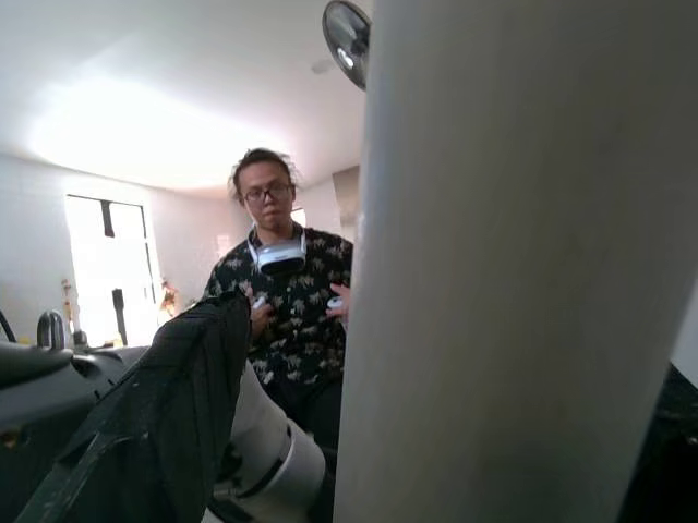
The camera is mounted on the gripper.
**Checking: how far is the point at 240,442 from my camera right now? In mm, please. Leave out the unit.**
223

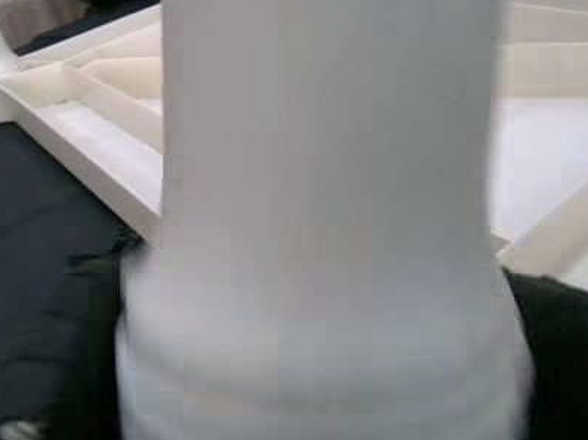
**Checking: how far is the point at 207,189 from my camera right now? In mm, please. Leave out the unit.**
60

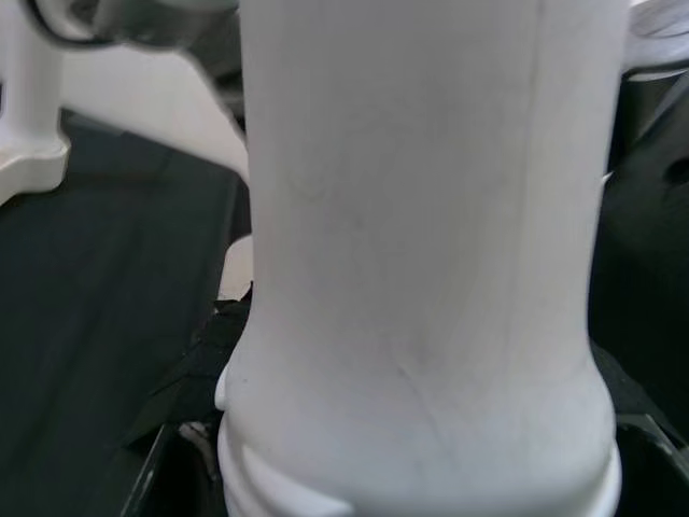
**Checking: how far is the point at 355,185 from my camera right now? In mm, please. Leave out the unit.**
56

